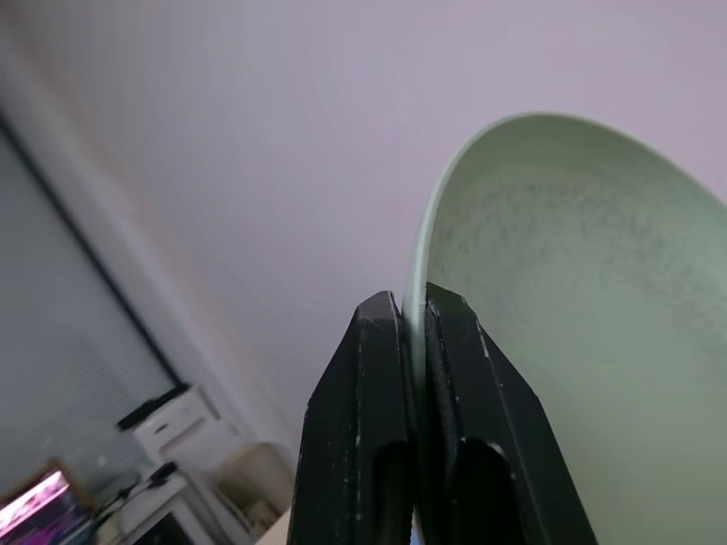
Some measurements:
- From where this photo was taken, how far away is the green plate at (556, 273)? Roughly is fine.
- 15 centimeters.
- Tell me the distance from the viewpoint to pixel (284, 33). Roughly is fine.
- 81 centimeters.
- Is pixel (275, 33) less than 200 centimeters away from where the picture was taken? Yes or no?
- Yes.
